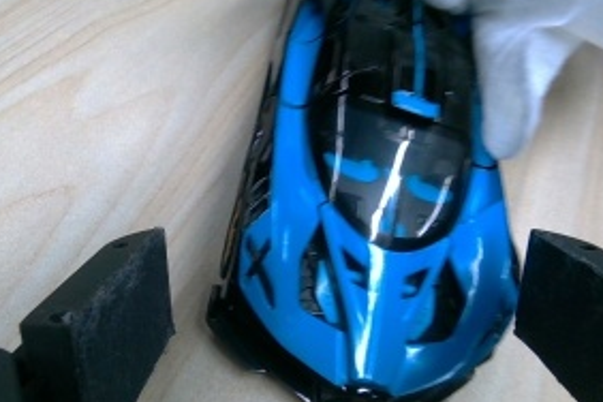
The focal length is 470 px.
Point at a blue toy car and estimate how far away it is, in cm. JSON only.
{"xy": [362, 304], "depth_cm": 9.7}
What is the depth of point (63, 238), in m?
0.11
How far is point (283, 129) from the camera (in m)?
0.11
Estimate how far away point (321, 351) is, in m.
0.09
